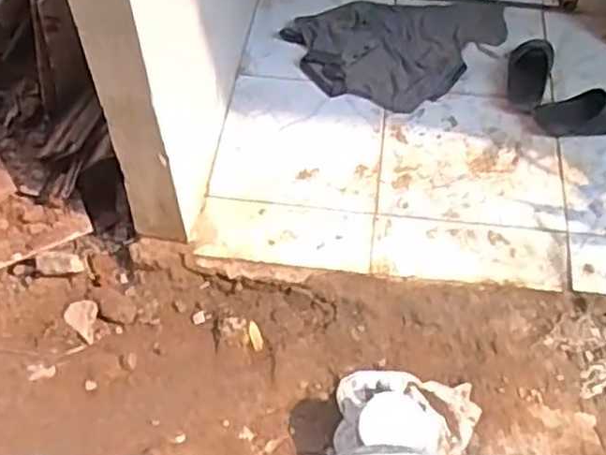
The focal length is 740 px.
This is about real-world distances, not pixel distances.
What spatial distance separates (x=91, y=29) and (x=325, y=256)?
0.652 m

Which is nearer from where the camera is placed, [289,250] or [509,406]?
[509,406]

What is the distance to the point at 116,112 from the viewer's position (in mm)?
1282

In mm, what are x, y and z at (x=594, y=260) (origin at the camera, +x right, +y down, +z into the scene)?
(610, 70, 1526)

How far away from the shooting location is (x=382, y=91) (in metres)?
1.822

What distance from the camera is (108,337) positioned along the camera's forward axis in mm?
1501

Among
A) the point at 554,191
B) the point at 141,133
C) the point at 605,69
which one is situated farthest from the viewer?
the point at 605,69

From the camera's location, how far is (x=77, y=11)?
115.8 cm

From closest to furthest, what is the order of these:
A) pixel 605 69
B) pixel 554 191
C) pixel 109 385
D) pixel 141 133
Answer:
pixel 141 133, pixel 109 385, pixel 554 191, pixel 605 69

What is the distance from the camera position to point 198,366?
146.7 centimetres

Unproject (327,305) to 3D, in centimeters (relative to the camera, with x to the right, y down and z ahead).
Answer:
(5.0, 15.8, 149.5)

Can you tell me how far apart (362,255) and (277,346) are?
25.7 cm

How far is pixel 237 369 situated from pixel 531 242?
26.35 inches

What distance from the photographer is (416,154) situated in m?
1.707

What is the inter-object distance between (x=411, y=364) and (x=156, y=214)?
22.99 inches

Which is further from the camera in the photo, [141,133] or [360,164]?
[360,164]

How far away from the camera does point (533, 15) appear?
81.46 inches

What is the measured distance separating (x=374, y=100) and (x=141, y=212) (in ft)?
2.193

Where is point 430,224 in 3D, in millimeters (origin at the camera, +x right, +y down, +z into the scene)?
(276, -7, 1589)

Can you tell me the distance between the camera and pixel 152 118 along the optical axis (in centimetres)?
128.4

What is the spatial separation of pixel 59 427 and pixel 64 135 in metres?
0.581

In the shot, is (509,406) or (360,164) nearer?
(509,406)

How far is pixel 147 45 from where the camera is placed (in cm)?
130.9
